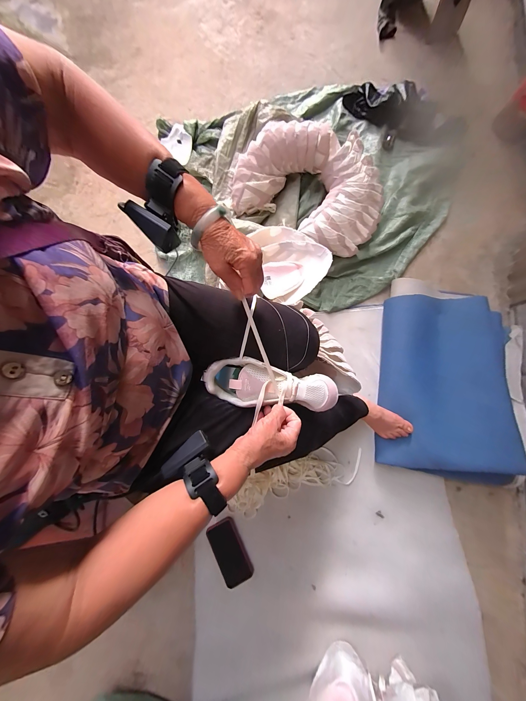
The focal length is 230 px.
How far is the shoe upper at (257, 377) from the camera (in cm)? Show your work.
Endpoints: (204, 372), (336, 404)
Physical size: about 23.8 cm
Size in the image = sqrt((336 - 204)^2 + (404 - 372)^2) = 136 px
Distance = focal length * physical size / size in the image = 230 * 23.8 / 136 = 40.2 cm
